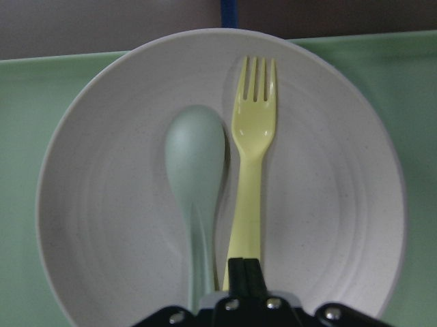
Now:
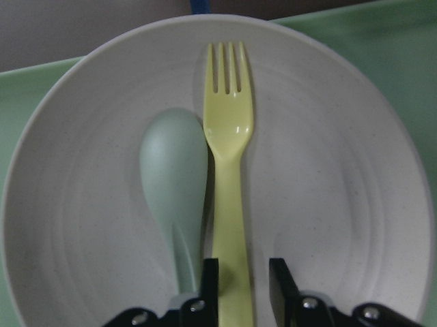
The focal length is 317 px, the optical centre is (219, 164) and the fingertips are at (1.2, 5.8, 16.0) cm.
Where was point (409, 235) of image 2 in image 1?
[386, 234]
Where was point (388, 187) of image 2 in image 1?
[373, 192]
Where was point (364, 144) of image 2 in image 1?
[358, 154]
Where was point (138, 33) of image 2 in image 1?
[176, 38]
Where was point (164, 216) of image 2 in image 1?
[184, 197]
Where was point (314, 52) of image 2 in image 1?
[325, 72]
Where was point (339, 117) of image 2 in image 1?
[339, 129]
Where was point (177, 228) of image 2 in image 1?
[195, 208]
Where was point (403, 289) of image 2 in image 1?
[375, 279]
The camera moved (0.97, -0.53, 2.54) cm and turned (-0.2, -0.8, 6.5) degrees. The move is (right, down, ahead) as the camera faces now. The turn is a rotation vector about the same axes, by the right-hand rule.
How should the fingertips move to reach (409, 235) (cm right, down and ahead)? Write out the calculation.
In image 1: (386, 234)
Lens distortion: small
Without the rotation = (386, 234) rotated by (0.2, 0.8, -6.5) degrees = (398, 214)
Parallax in y = 214 - 235 = -21 px
Pixels from centre = 214 - 164 = 50 px
Depth = (focal length * move down - pixels from centre * move ahead) / parallax = (317 * (-0.53) - 50 * 2.54) / (-21) = (-168.01 - 127) / (-21) = -295.01 / (-21) = 14.0 cm
Right of the camera = (x - centre x) * depth / focal length = (409 - 219) * 14.0 / 317 = 8.4 cm
Down from the camera = (y - centre y) * depth / focal length = (235 - 164) * 14.0 / 317 = 3.1 cm
Offset = (right, down, depth) - fingertips = (8.4, 3.1, 14.0) - (1.2, 5.8, 16.0) = (7.2, -2.7, -2.0) cm
Between the fingers? no
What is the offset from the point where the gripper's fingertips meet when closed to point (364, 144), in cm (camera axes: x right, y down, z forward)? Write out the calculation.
In image 1: (358, 154)
Lens distortion: small
Without the rotation = (358, 154) rotated by (0.2, 0.8, -6.5) degrees = (361, 137)
Parallax in y = 137 - 144 = -7 px, too small to triangulate
Depth: about 15.0 cm
Right of the camera = (x - centre x) * depth / focal length = (364 - 219) * 15.0 / 317 = 6.9 cm
Down from the camera = (y - centre y) * depth / focal length = (144 - 164) * 15.0 / 317 = -0.9 cm
Offset = (right, down, depth) - fingertips = (6.9, -0.9, 15.0) - (1.2, 5.8, 16.0) = (5.7, -6.7, -1.0) cm
Between the fingers? no
